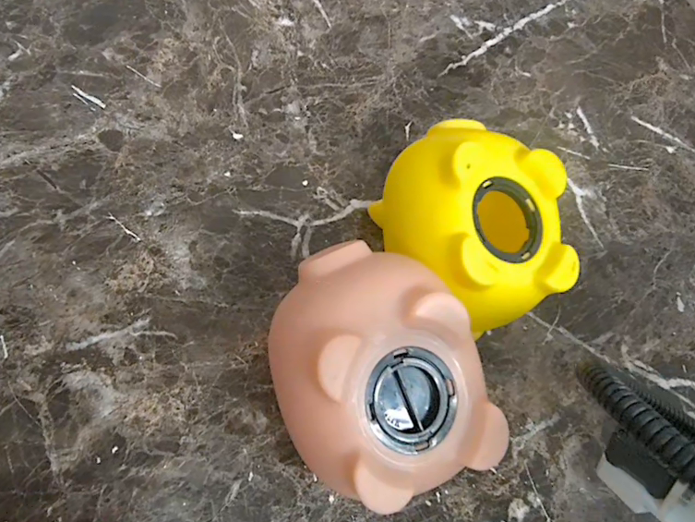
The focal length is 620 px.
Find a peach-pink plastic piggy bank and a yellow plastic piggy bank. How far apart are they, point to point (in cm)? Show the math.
Peach-pink plastic piggy bank: at (388, 412), depth ≈ 27.8 cm
Yellow plastic piggy bank: at (468, 208), depth ≈ 33.4 cm
Difference in the image plane ≈ 10.2 cm
Depth difference = 33.4 - 27.8 = 5.6 cm
Distance = √(difference in the image plane² + depth difference²) = √(10.2² + 5.6²) = 11.6 cm
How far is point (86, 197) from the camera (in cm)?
38.7
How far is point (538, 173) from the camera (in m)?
0.351
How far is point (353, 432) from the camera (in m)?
0.273
